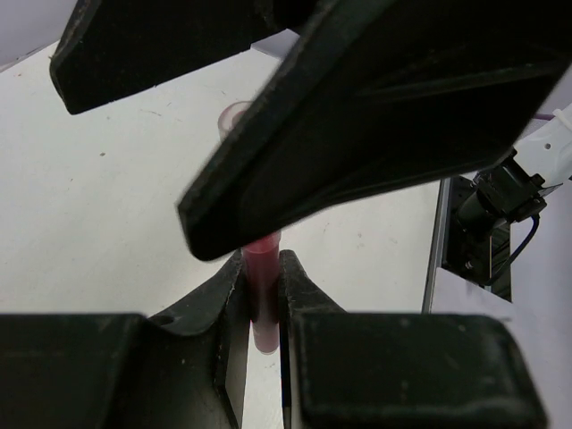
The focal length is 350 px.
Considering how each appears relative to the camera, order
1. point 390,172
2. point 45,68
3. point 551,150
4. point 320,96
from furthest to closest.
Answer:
point 45,68 > point 551,150 > point 390,172 > point 320,96

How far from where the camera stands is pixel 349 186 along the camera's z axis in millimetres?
77

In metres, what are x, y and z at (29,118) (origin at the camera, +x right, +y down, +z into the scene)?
(-0.352, -0.140, 0.488)

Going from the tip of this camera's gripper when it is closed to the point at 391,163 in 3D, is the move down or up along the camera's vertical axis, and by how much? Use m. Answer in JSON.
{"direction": "up", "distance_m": 0.029}

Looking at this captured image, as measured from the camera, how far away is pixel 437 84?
6.5 cm

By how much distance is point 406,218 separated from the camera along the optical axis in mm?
539

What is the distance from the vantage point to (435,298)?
0.467m

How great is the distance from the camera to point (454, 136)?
0.086 metres

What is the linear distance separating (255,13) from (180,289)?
1.125 ft

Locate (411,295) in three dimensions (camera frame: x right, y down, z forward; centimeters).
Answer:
(17.6, 10.3, 46.4)

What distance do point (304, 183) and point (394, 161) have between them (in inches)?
1.10

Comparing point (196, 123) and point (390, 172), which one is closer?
point (390, 172)

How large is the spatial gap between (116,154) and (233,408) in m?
0.473

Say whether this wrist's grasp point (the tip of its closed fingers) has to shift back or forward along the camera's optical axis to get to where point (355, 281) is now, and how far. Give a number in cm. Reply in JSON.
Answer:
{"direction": "forward", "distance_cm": 30.9}

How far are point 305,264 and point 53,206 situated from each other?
0.319m

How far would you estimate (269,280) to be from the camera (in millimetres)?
112

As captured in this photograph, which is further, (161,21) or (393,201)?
(393,201)

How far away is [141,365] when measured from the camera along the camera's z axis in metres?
0.040

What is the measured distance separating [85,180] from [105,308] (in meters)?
0.180

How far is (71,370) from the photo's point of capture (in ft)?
0.102

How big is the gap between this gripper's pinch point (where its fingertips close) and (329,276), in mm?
318

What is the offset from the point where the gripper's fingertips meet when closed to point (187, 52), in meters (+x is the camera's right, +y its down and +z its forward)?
(-0.022, -0.066, -0.046)

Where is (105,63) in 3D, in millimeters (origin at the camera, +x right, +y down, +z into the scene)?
(-44, -39, 88)

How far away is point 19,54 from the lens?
571 mm

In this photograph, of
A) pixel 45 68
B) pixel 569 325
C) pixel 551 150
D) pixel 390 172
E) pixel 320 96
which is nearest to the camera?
pixel 320 96

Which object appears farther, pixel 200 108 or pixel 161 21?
pixel 200 108

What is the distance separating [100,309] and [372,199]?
398mm
